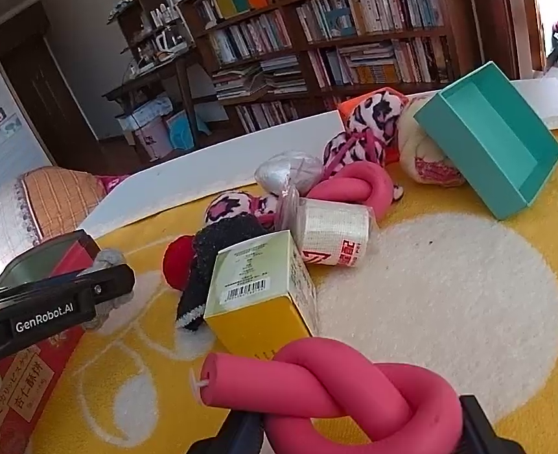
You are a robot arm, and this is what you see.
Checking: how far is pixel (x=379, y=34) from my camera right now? 1.50 metres.
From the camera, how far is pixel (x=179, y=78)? 2.33 metres.
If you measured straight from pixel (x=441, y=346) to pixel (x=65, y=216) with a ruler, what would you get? 1.45 metres.
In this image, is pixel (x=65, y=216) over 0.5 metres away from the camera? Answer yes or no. Yes.
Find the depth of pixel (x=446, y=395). 0.09 metres.
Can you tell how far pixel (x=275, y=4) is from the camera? 1.75 metres.
